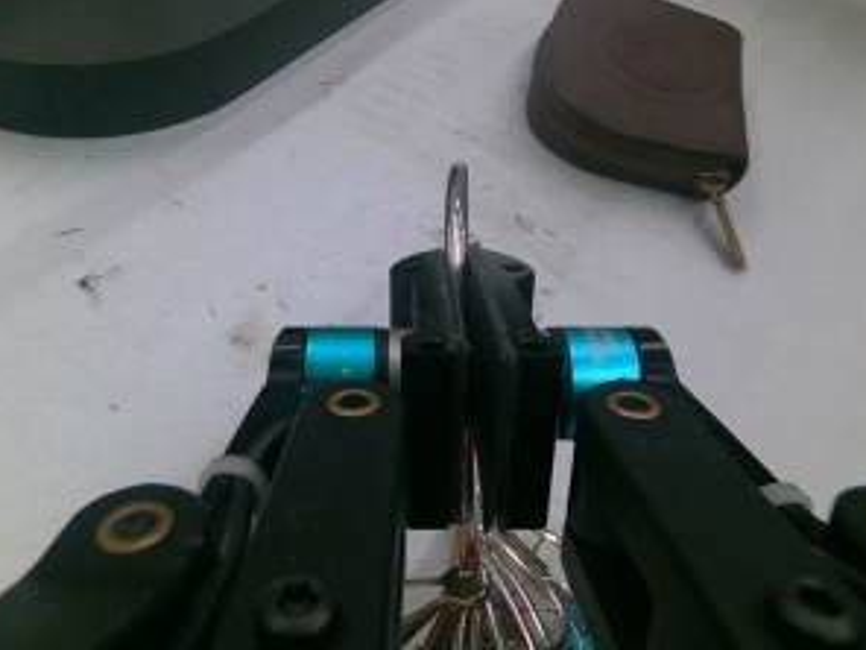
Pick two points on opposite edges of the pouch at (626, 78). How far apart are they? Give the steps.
Real size ≈ 9.2 cm
Edge pixels: (547, 30), (746, 153)
Size in pixels = √((746 − 547)² + (153 − 30)²) = 234 px
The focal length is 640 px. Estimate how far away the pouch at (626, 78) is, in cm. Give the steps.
Depth = focal length × real size ÷ size in pixels = 640 × 9.2 ÷ 234 = 25.2 cm
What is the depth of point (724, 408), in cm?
19.4
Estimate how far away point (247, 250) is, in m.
0.206
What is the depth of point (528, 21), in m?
0.315
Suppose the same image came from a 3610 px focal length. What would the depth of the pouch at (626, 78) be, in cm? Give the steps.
Depth = focal length × real size ÷ size in pixels = 3610 × 9.2 ÷ 234 = 141.9 cm
